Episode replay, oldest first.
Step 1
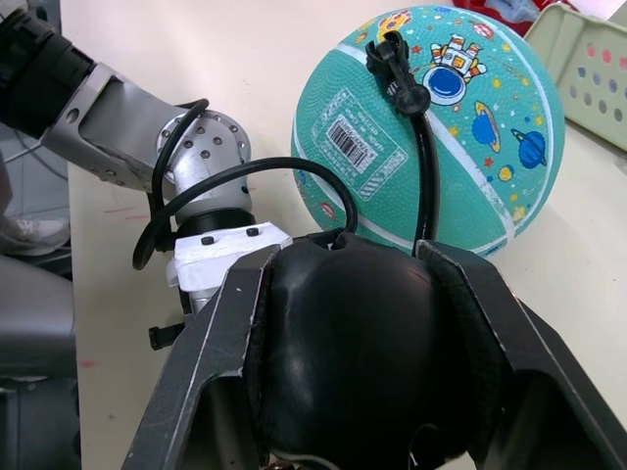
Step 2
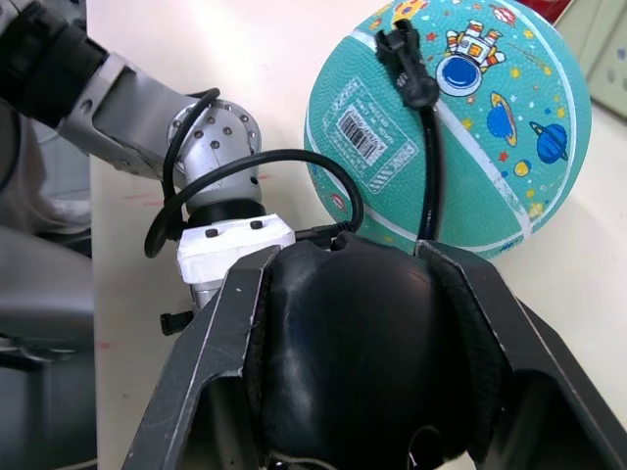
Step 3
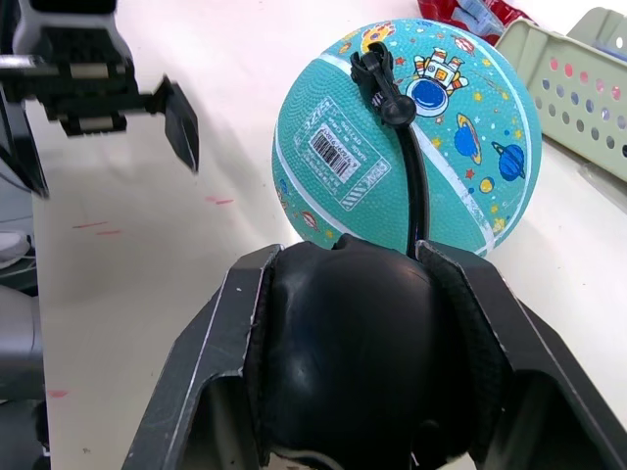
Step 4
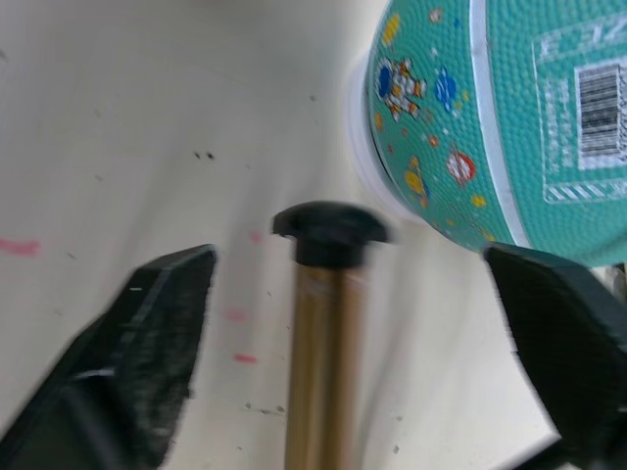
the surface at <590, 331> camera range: 0.06 m
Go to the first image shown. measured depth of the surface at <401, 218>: 0.22 m
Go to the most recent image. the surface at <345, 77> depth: 0.22 m
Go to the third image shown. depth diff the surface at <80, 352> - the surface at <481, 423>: 0.15 m
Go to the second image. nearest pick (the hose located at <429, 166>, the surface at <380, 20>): the hose located at <429, 166>
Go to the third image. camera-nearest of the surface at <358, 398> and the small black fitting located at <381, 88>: the surface at <358, 398>
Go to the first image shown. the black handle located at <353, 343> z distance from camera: 0.07 m
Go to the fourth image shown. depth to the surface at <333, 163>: 0.21 m
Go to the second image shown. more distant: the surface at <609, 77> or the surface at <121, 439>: the surface at <609, 77>
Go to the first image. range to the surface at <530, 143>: 0.21 m
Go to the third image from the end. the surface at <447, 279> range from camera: 0.08 m
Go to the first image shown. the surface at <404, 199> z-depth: 0.21 m
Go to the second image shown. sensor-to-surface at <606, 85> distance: 0.43 m
